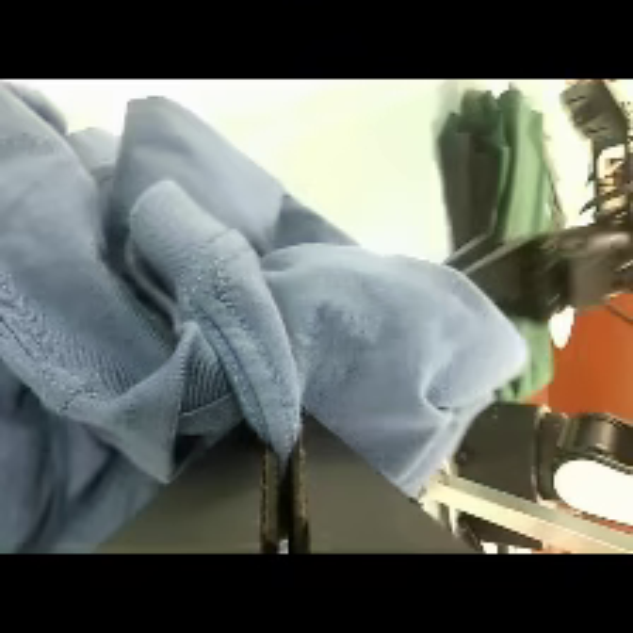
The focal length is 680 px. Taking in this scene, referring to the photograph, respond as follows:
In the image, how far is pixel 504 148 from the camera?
719 millimetres

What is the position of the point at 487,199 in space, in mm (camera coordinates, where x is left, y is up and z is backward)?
(-205, 137, -724)

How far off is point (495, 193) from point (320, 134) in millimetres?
348

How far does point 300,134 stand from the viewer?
41.5 cm

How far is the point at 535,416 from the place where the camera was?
0.597 metres

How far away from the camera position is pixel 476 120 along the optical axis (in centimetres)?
73.0

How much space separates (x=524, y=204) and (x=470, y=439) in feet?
0.945

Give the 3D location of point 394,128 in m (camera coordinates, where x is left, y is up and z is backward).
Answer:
(-0.079, 0.158, -0.539)

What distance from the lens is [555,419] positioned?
1.954 feet

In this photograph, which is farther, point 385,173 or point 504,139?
point 504,139

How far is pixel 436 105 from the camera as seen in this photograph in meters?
0.624

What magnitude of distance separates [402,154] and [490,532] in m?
0.368

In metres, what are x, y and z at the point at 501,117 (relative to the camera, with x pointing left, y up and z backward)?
(-0.224, 0.228, -0.735)

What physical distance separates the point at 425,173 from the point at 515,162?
0.597 feet

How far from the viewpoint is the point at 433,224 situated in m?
0.620

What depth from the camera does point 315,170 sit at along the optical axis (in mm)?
430

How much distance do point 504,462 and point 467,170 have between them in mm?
302

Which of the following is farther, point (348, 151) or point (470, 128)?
point (470, 128)

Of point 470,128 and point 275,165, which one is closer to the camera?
point 275,165

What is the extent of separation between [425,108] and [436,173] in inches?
2.34

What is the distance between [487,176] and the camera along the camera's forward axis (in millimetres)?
723
